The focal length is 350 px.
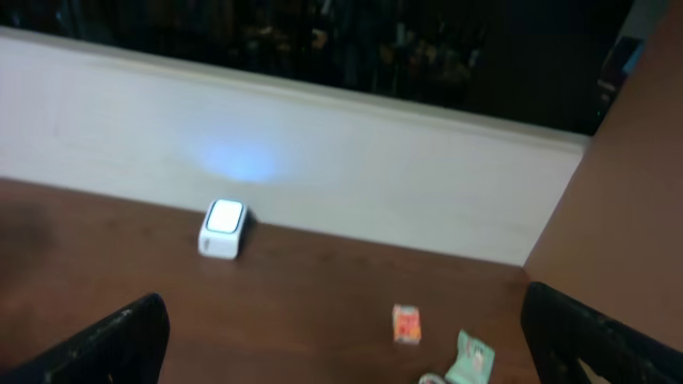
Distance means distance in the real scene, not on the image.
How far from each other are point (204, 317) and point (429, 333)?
0.463 meters

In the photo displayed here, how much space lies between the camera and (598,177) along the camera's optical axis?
720mm

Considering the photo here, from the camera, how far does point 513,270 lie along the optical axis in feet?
3.069

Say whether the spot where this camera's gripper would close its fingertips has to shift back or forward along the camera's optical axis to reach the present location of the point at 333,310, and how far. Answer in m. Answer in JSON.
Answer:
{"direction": "forward", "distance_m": 0.643}

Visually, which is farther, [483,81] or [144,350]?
[483,81]

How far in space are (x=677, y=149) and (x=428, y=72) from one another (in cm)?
44.2

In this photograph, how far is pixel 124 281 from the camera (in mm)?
716

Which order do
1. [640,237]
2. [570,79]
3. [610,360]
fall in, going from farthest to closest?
[570,79] → [640,237] → [610,360]

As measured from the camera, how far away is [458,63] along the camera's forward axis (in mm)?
714

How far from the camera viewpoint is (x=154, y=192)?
2.941 feet

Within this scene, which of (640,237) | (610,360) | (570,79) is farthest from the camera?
(570,79)

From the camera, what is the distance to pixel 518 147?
738 millimetres

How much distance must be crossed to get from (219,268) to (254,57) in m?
0.474

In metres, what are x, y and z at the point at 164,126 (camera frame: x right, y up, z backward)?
(-0.396, 0.147, -0.787)

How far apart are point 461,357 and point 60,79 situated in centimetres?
102.7

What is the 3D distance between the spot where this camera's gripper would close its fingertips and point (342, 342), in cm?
64.3

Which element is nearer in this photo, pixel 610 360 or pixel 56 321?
pixel 610 360

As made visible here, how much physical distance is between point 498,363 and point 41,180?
1201 millimetres

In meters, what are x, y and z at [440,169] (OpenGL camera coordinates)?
(0.230, 0.049, -0.782)

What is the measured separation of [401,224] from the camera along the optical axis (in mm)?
876

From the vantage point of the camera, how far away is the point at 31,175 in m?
0.906

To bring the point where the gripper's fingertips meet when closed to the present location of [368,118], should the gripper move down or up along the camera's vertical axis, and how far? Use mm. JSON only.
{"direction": "up", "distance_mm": 187}

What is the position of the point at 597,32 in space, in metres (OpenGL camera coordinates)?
(0.499, 0.305, -0.661)

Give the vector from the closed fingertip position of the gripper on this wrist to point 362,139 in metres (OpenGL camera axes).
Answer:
(0.053, 0.148, -0.666)

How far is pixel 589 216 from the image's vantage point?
728 millimetres

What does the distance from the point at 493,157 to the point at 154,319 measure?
78.0 centimetres

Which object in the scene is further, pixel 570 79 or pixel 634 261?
pixel 570 79
